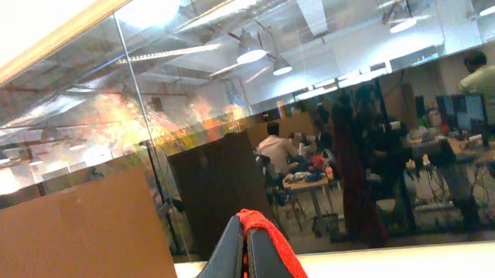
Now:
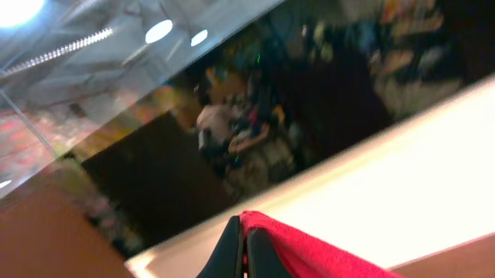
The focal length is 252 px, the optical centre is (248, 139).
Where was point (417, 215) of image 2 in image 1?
out of view
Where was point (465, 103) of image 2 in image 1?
out of view
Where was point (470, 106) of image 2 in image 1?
out of view
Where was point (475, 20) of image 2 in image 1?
out of view
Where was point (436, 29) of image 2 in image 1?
out of view
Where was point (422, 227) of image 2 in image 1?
out of view
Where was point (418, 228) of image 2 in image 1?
out of view
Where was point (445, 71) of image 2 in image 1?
out of view
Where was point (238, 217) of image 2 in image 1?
on the gripper
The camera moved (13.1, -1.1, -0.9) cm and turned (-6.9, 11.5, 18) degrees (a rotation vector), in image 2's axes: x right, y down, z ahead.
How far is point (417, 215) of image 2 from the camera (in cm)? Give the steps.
Match in image 1: out of view, so can't triangulate
Depth by eye ≈ 69.5 cm
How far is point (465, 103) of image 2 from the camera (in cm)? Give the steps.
Match in image 1: out of view, so can't triangulate
Depth by eye ≈ 59.1 cm
